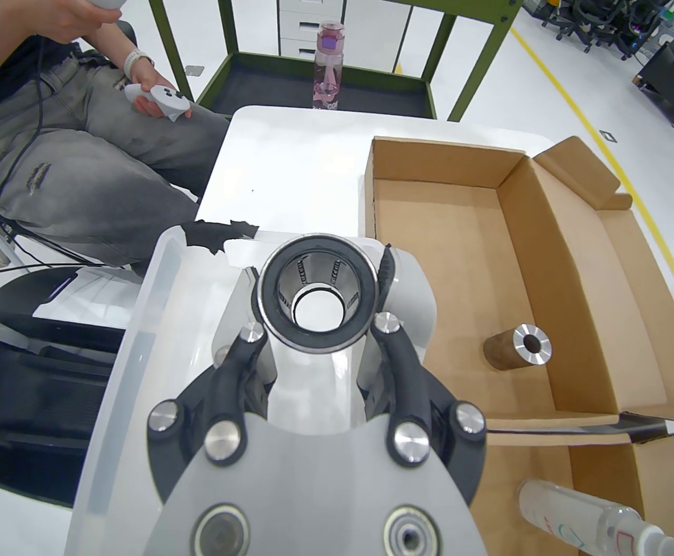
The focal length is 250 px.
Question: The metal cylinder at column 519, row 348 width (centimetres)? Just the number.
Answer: 3.8

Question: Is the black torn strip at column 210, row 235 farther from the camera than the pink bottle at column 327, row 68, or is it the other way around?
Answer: pink bottle

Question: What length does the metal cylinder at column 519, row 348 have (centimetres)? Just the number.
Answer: 6.1

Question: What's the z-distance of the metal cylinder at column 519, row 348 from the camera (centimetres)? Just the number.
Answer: 22.1

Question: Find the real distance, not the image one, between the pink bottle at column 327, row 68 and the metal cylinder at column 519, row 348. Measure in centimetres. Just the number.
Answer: 74.1

